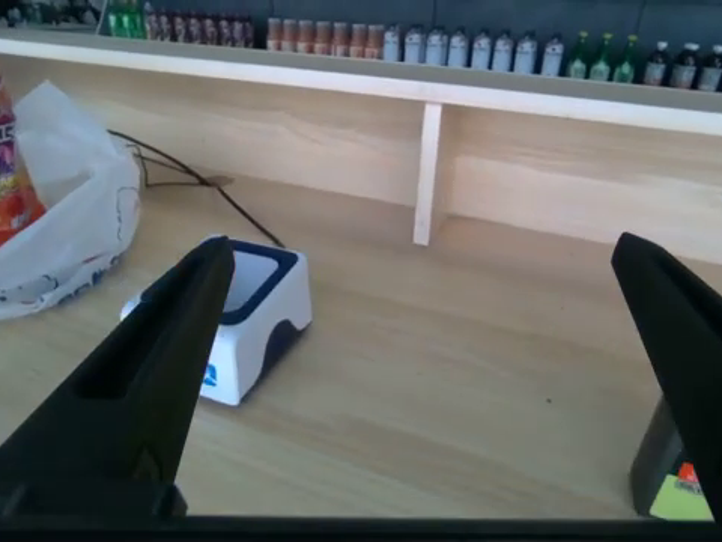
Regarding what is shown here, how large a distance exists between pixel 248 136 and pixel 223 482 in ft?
1.697

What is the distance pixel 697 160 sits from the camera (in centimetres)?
46.5

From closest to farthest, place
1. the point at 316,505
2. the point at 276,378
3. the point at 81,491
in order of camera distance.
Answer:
the point at 81,491
the point at 316,505
the point at 276,378

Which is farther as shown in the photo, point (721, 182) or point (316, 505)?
point (721, 182)

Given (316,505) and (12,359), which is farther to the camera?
(12,359)

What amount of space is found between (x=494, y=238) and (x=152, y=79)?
1.743 feet

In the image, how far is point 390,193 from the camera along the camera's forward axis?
2.090 feet

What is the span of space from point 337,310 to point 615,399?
232 mm

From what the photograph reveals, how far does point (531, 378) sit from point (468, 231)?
24.6 centimetres

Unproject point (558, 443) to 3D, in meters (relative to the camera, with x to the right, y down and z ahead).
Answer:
(0.129, 0.112, 0.311)

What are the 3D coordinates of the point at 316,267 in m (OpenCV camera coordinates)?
(-0.043, -0.003, 0.504)

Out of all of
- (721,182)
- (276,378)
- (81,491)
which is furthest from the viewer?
(721,182)

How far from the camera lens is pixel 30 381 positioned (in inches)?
14.23

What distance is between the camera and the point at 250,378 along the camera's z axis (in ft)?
1.079

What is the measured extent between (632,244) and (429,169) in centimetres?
41.9

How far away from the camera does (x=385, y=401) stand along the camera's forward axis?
344 millimetres

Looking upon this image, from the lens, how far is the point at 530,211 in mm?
568

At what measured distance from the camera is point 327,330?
1.359ft

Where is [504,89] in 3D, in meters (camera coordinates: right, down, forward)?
(0.133, -0.166, 0.443)

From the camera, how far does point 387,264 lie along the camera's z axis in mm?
508

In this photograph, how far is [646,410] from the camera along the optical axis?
0.334 metres

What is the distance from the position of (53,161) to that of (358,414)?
1.572 feet

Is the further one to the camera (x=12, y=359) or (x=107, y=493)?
(x=12, y=359)
